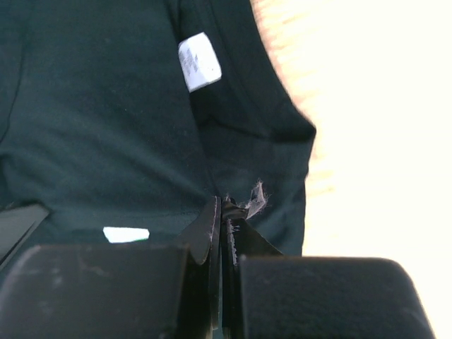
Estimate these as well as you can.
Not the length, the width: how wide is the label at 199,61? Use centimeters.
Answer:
About 2.5 centimeters.
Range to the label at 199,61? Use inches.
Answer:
About 7.2 inches.
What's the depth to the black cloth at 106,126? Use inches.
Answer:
About 8.3 inches.
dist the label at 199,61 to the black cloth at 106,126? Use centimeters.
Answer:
About 8.8 centimeters.
